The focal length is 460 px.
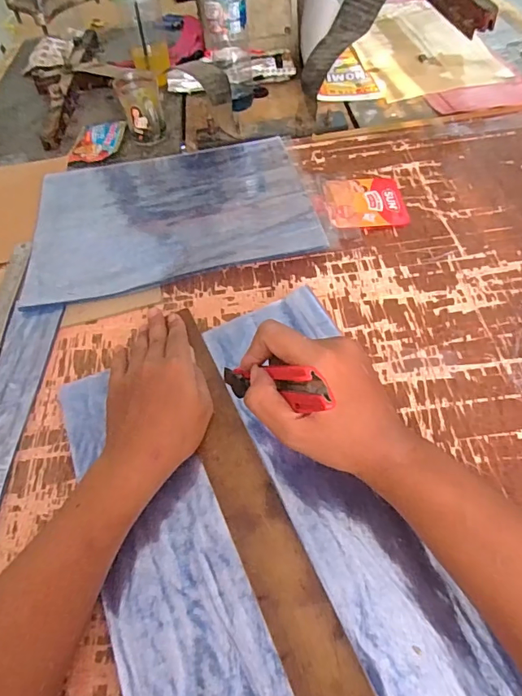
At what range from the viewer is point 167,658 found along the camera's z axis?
323 millimetres

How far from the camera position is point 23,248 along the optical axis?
602 millimetres

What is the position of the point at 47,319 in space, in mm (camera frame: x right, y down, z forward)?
(-244, -32, 523)

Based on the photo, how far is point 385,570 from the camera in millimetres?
339

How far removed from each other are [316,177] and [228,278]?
0.711 ft

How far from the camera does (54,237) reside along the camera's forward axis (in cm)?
60.4

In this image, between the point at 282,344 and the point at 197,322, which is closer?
the point at 282,344

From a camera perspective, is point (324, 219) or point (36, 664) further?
point (324, 219)

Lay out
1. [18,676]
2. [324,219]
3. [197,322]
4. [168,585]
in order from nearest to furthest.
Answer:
[18,676] < [168,585] < [197,322] < [324,219]

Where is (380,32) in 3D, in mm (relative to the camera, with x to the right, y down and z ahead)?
(251, -663, 963)

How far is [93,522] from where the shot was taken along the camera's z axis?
1.096ft

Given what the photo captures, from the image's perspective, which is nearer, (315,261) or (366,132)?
(315,261)

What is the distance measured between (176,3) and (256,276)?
110.7 cm

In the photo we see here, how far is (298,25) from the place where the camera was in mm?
844

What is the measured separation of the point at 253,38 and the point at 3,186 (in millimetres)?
509

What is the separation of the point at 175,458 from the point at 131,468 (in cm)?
3.8

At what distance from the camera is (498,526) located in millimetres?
290

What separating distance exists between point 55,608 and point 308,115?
28.48 inches

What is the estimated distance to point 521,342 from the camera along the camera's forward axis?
17.90 inches

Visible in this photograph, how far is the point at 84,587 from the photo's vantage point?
1.065ft

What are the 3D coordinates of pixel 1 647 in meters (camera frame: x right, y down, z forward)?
(-0.163, 0.187, 0.286)

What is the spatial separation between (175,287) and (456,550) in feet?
1.278

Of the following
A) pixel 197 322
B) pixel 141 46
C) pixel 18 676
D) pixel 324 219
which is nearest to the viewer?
pixel 18 676
